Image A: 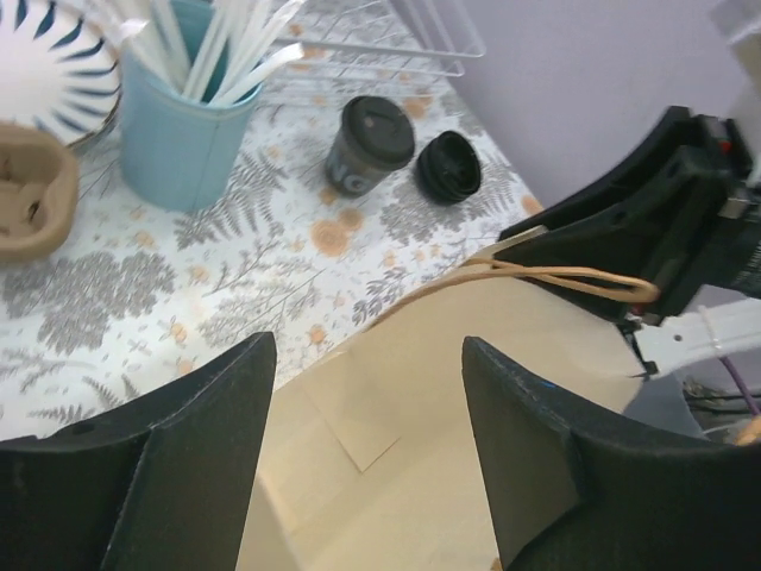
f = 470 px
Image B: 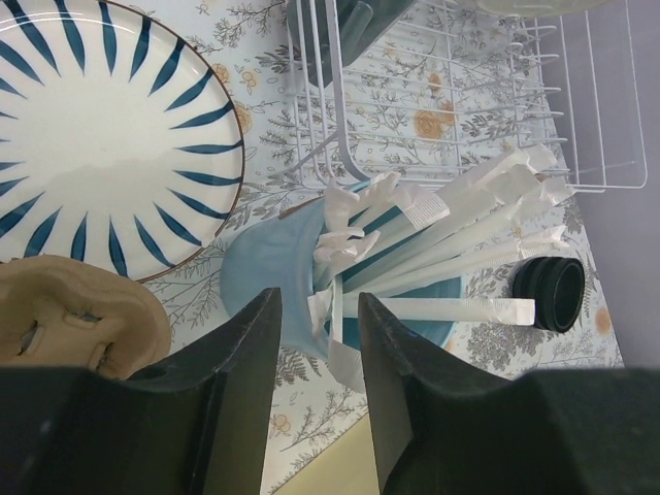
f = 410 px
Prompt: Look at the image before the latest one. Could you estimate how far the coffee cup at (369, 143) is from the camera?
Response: From the look of it, the coffee cup at (369, 143) is 47.5 cm from the camera.

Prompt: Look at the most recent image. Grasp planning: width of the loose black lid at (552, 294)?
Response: The real width of the loose black lid at (552, 294) is roughly 9.1 cm.

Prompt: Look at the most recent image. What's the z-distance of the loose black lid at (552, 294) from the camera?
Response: Relative to the camera, the loose black lid at (552, 294) sits at a depth of 45.2 cm.

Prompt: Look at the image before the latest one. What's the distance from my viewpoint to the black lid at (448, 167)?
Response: Looking through the camera, the black lid at (448, 167) is about 61.8 cm away.

